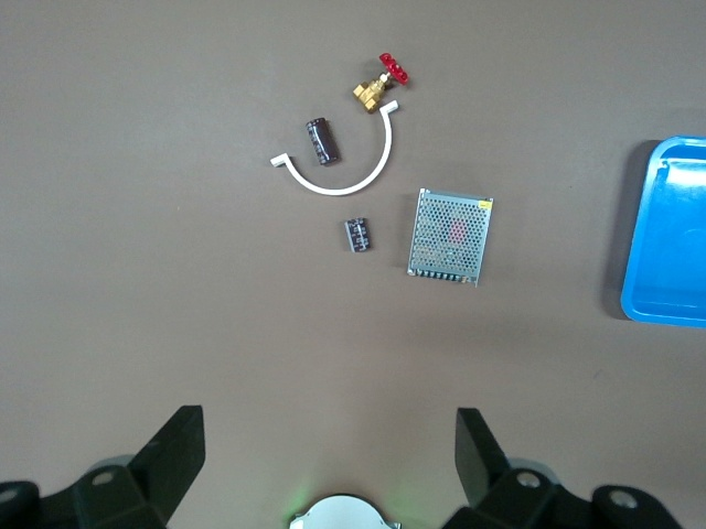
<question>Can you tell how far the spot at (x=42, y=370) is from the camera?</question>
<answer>Approximately 72.5 centimeters.</answer>
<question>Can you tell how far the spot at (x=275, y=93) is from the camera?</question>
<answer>Approximately 62.3 centimeters.</answer>
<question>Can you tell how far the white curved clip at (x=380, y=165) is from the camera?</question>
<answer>Approximately 61.3 centimeters.</answer>
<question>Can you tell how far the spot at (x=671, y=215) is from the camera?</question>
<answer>Approximately 61.8 centimeters.</answer>
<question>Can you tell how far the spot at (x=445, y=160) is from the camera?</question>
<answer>Approximately 62.6 centimeters.</answer>
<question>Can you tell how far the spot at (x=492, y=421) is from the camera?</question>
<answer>Approximately 69.3 centimeters.</answer>
